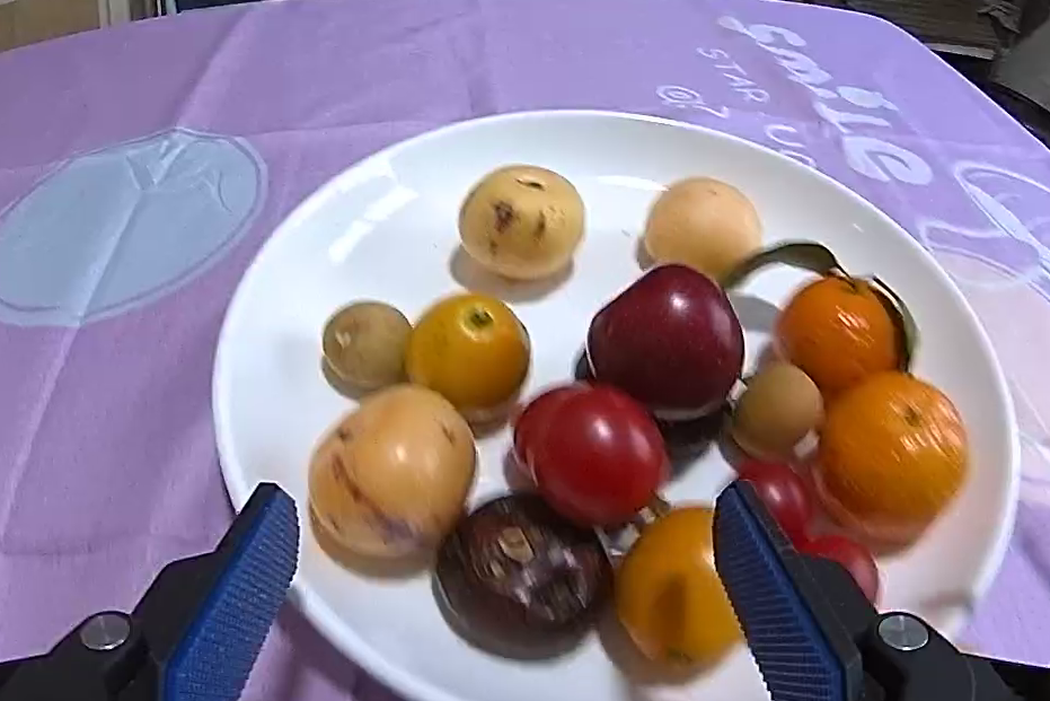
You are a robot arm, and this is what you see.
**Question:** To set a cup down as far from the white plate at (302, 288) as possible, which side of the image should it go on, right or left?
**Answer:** right

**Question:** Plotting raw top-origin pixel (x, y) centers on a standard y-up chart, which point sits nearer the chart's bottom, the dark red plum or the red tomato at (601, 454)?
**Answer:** the dark red plum

